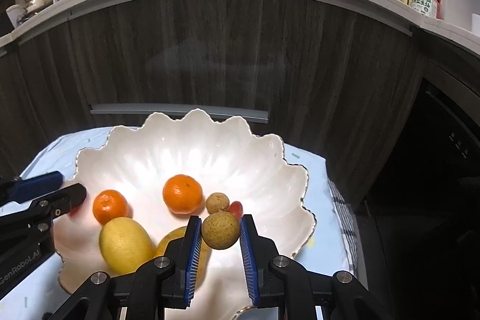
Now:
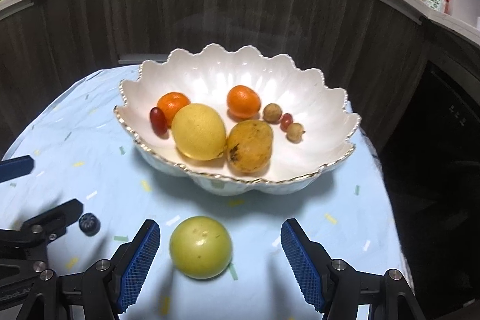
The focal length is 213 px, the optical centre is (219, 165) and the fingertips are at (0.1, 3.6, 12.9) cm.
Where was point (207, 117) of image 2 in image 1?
[128, 238]
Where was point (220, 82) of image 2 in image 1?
[167, 162]
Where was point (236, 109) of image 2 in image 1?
[173, 207]
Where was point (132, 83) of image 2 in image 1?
[68, 182]
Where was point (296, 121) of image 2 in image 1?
[245, 211]
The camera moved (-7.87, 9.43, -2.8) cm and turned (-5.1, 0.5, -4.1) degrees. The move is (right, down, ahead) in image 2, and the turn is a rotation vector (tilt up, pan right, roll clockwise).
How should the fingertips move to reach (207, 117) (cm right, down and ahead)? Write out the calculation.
Match in image 1: (128, 238)
Lens distortion: too large to triangulate
Estimated depth ≈ 19.9 cm
Right of the camera = (x − centre x) × depth / focal length = (207 − 219) × 19.9 / 213 = -1.1 cm
Down from the camera = (y − centre y) × depth / focal length = (117 − 165) × 19.9 / 213 = -4.5 cm
Offset = (right, down, depth) − fingertips = (-1.1, -4.5, 19.9) − (0.1, 3.6, 12.9) = (-1.2, -8.1, 7.0) cm
If I closed now, would that point be between the fingertips? no
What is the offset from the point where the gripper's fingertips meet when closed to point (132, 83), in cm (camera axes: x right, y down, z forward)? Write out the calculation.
Match in image 1: (68, 182)
Lens distortion: too large to triangulate
Estimated depth ≈ 23.8 cm
Right of the camera ≈ -11.0 cm
Down from the camera ≈ -10.3 cm
Offset = (right, down, depth) − fingertips = (-11.0, -10.3, 23.8) − (0.1, 3.6, 12.9) = (-11.1, -13.9, 10.9) cm
If I closed now, would that point be between the fingertips? no
